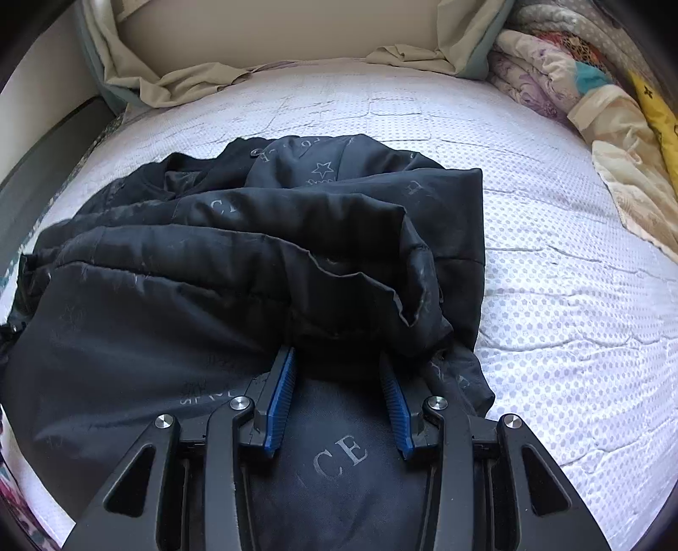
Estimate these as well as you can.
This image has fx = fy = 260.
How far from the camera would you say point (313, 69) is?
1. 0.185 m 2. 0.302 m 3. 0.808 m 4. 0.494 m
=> 4
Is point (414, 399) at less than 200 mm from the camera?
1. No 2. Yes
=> 2
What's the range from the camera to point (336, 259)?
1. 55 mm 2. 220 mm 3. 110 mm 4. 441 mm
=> 3
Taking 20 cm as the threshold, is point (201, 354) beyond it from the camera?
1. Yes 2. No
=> 2
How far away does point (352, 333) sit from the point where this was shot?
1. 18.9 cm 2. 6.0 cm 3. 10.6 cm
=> 3
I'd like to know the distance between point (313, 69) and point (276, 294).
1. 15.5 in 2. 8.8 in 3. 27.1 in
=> 3
